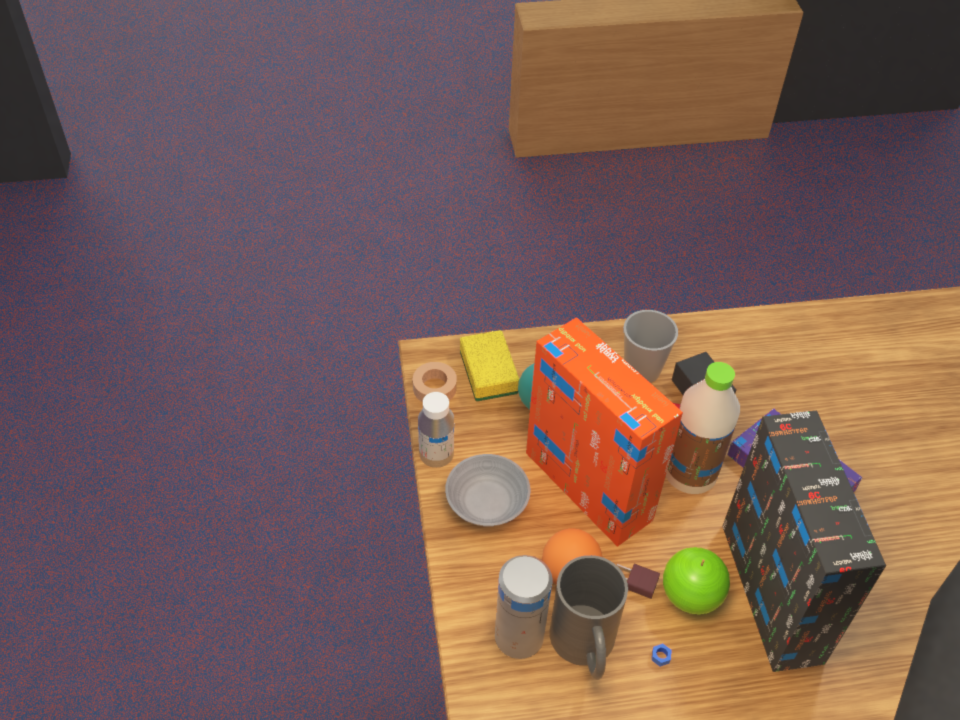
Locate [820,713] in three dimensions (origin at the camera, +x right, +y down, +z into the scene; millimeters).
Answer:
(353, 366, 1119)

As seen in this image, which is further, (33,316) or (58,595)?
(33,316)

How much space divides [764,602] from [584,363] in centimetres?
31.9

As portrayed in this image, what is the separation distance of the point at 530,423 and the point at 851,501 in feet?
1.261

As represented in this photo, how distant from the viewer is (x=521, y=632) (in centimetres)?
109.8

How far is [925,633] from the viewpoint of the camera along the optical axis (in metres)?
1.019

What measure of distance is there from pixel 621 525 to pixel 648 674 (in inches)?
6.39

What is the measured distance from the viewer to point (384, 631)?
217.1 centimetres

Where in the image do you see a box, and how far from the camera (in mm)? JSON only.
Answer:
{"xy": [600, 430], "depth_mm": 1141}

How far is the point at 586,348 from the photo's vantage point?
1156 mm

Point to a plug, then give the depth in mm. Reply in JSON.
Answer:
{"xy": [641, 580], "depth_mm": 1196}

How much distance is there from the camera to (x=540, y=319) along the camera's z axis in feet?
8.950

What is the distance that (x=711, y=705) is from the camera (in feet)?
3.681

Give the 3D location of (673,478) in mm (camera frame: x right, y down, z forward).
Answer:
(231, 141, 1287)

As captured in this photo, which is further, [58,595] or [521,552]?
[58,595]

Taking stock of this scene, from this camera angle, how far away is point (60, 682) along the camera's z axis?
2.088 meters

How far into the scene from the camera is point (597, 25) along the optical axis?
111.49 inches

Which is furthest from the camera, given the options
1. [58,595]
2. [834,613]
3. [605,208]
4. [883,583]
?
[605,208]

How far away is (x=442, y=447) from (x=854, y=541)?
0.482 meters
